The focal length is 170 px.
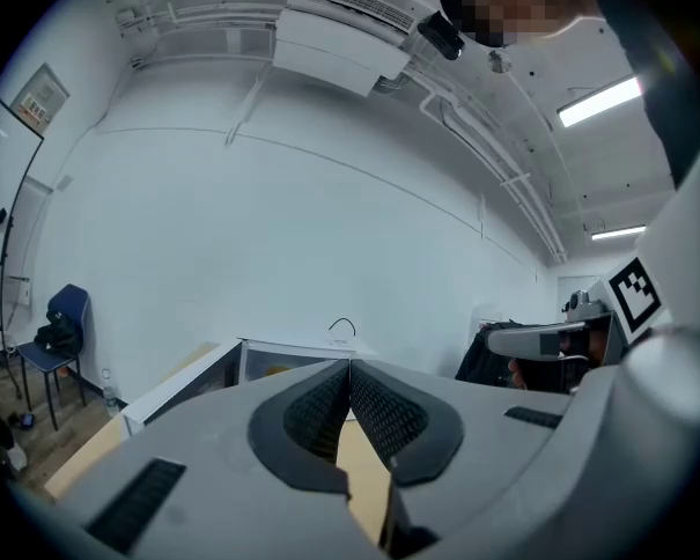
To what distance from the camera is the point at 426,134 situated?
4.668 ft

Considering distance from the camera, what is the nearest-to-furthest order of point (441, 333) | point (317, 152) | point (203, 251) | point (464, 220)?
point (203, 251) → point (317, 152) → point (441, 333) → point (464, 220)

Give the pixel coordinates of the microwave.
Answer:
(286, 355)

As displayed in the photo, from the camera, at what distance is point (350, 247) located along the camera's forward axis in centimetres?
108.3

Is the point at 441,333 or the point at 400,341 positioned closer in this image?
the point at 400,341

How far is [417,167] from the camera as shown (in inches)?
52.76

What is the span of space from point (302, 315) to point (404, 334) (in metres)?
0.747

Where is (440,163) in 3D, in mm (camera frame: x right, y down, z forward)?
(927, -1176, 1467)

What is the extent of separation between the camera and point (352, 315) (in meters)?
1.080

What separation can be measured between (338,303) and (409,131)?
68.23 inches

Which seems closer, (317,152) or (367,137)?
(317,152)

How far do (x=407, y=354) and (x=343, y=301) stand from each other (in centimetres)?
67.7

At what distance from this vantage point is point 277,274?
3.019 ft

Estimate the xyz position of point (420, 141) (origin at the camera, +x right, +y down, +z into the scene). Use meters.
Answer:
(0.707, -1.358, 1.383)

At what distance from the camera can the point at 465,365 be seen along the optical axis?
73.8 centimetres

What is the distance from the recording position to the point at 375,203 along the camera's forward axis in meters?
1.166

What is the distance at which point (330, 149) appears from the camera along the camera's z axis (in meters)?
1.049

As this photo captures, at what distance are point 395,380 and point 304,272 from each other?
3.093ft
